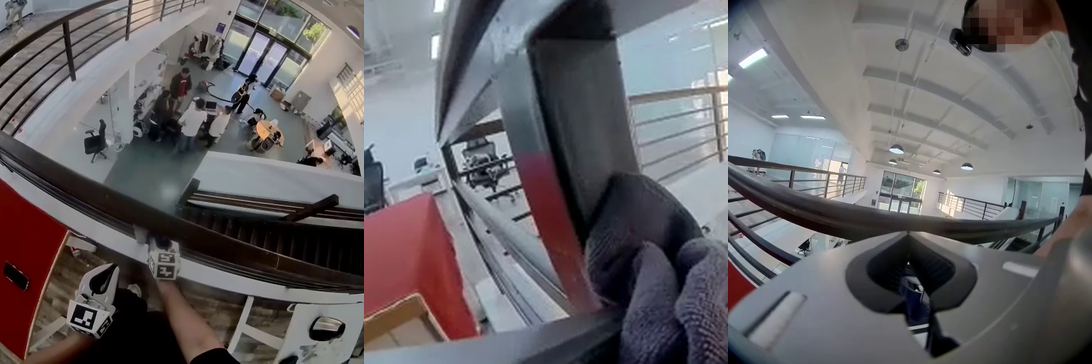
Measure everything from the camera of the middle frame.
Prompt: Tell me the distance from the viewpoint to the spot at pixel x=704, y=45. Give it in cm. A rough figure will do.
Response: Maybe 397 cm.

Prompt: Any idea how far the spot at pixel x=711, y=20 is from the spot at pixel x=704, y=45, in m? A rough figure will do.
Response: Just about 0.52 m.

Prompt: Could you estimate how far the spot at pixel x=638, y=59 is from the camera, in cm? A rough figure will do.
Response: About 553 cm from the camera.

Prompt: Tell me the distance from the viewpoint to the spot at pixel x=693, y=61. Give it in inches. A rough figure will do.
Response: The depth is 167 in.

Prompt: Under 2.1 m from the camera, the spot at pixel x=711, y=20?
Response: no

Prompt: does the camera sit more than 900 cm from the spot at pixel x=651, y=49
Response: no

